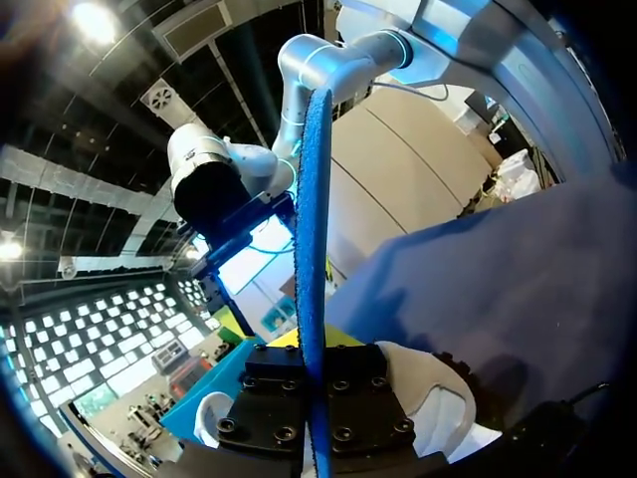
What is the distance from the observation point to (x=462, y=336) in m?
0.176

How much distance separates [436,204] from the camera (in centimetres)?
210.1

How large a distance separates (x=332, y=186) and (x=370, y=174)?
0.436m

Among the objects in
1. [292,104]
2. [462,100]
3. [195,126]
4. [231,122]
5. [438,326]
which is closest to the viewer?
[438,326]

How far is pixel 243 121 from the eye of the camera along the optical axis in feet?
17.053

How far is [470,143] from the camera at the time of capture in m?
2.025

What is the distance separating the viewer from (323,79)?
314 millimetres

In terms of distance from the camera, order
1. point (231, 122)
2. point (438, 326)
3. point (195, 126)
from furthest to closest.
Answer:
point (231, 122) → point (195, 126) → point (438, 326)

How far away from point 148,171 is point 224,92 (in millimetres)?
3161

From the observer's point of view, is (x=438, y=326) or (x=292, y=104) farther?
(x=292, y=104)

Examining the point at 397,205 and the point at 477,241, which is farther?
the point at 397,205

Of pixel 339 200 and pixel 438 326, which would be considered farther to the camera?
pixel 339 200

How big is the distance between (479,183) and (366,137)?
1605 mm

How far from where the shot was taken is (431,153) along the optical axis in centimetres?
208.3

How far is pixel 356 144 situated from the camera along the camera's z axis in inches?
83.27

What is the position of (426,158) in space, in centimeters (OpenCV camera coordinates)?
(129.0, -100.1, 208.9)

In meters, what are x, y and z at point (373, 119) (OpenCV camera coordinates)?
(0.666, -1.447, 2.089)

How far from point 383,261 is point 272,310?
1417 mm

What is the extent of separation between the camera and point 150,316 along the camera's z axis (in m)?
5.524

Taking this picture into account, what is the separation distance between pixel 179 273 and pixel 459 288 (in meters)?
9.488

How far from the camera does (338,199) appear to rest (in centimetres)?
213.6

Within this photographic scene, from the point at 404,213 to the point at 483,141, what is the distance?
5.213ft

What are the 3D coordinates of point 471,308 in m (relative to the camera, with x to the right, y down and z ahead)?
(0.188, 0.078, 0.197)
